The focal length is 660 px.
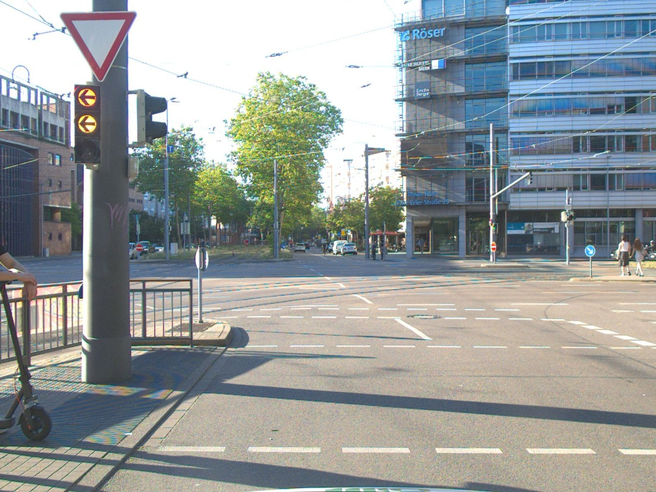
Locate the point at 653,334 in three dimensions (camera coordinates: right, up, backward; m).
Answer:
(5.76, -1.49, -11.60)

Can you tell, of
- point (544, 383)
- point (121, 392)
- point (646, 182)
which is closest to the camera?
point (121, 392)

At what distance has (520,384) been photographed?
7331 millimetres

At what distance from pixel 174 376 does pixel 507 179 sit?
56.2m

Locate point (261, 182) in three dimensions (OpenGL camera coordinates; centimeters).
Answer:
(-665, 606, -6660)

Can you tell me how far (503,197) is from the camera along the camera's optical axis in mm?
60606

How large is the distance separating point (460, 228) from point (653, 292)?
42427 mm

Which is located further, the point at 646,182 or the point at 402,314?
the point at 646,182

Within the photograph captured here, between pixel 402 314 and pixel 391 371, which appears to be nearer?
pixel 391 371

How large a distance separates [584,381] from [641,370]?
1.18 m

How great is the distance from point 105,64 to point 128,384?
3.35 meters

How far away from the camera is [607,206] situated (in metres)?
58.7

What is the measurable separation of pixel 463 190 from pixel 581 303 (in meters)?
46.2

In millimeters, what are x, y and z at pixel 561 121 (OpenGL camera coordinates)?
(21055, 10709, -59272)

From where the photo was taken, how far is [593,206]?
5901 cm

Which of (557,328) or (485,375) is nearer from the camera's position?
(485,375)

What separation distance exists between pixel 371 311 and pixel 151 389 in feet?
28.6

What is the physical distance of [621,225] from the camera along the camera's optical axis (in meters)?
60.0

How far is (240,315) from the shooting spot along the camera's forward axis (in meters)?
14.7

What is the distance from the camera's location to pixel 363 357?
9.00m

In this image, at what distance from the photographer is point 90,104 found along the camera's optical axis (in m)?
7.19

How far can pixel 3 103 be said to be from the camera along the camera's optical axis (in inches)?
3030

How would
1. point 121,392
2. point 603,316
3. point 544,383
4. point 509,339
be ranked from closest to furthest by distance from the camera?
point 121,392
point 544,383
point 509,339
point 603,316
